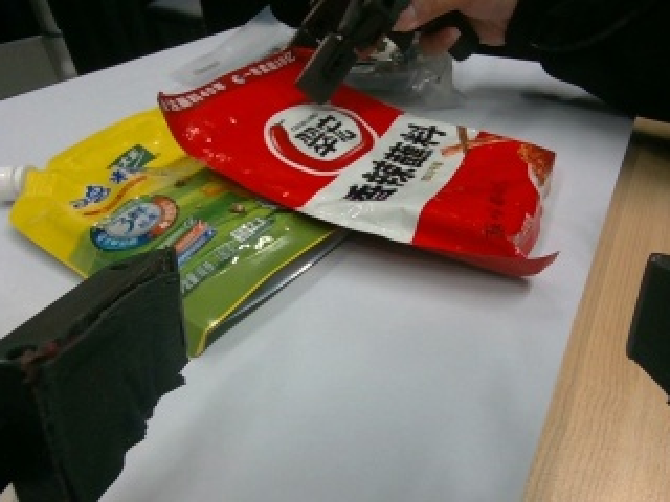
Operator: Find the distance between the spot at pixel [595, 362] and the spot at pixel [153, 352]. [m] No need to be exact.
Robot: 0.18 m
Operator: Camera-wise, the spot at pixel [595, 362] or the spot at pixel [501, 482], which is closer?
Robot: the spot at pixel [501, 482]
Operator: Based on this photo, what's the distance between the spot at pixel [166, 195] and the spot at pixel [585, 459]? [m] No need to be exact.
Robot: 0.23 m
